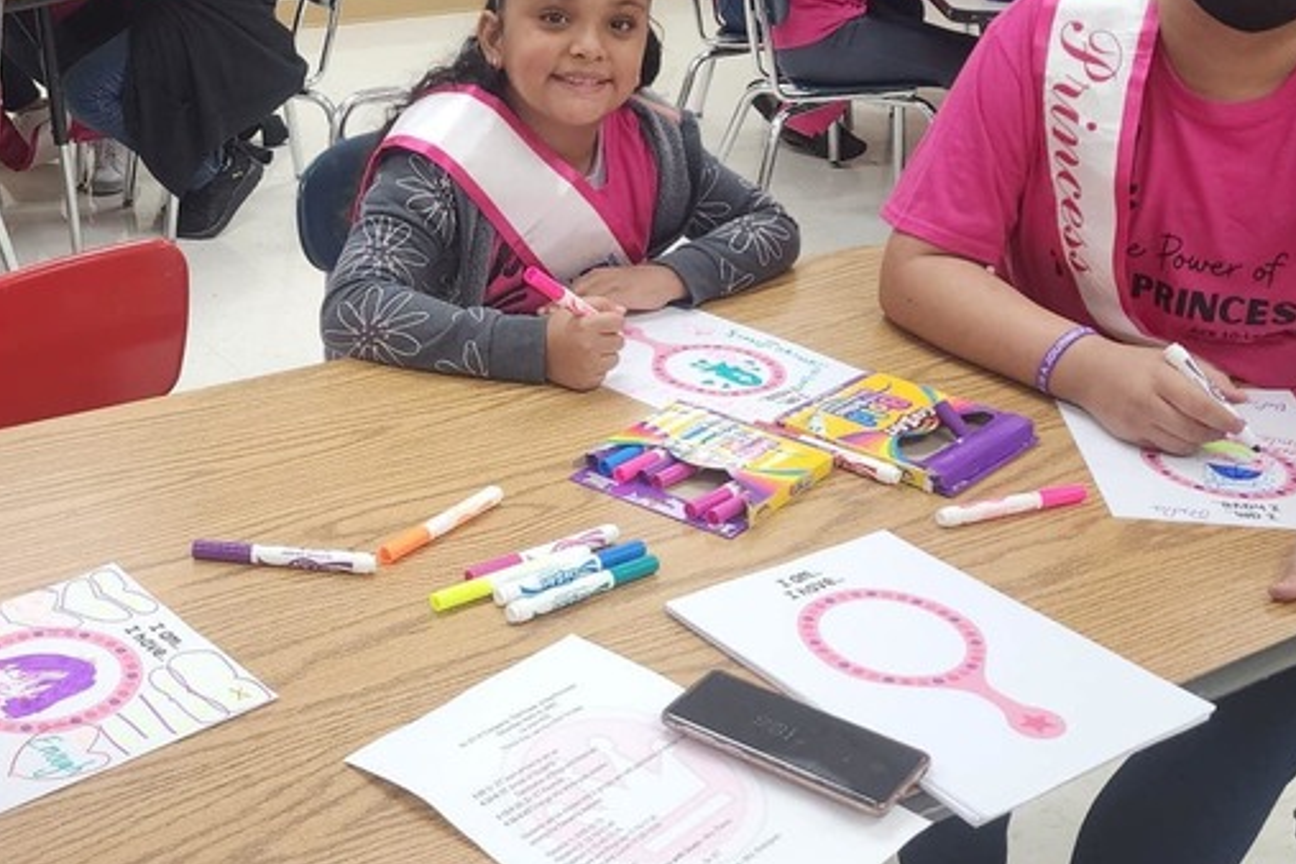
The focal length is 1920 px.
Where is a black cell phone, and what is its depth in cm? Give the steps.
Position in the image: (798, 742)
Edges: (673, 699), (918, 783)
Apparent size = √((918 − 673)² + (783 − 699)²) = 259 px
Actual size ≈ 13.7 cm
Depth = focal length × actual size / apparent size = 1920 × 13.7 / 259 = 101.6 cm
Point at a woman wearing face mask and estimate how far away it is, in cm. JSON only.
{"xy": [1264, 282], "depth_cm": 149.3}
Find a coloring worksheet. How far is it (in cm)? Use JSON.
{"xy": [637, 816], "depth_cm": 98.7}
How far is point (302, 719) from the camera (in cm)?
105.8
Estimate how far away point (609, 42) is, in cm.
162.1
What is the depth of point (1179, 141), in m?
1.495
